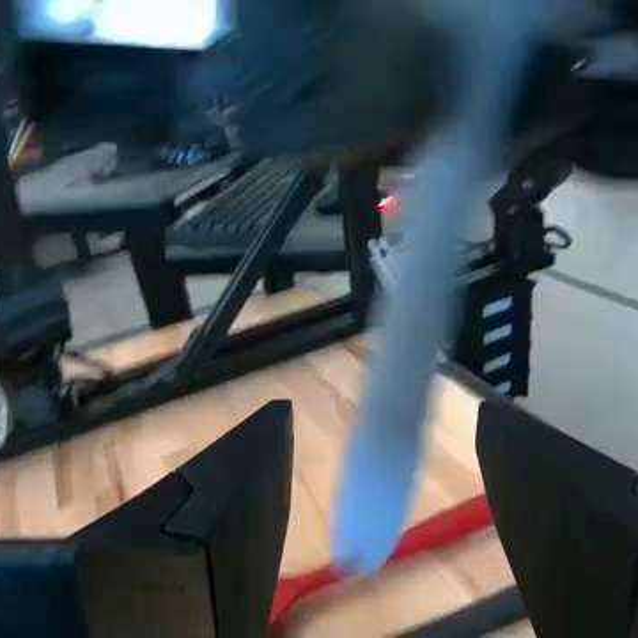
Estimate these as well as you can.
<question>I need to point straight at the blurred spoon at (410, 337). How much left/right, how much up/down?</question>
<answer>Right by 0.00 metres, up by 0.02 metres</answer>
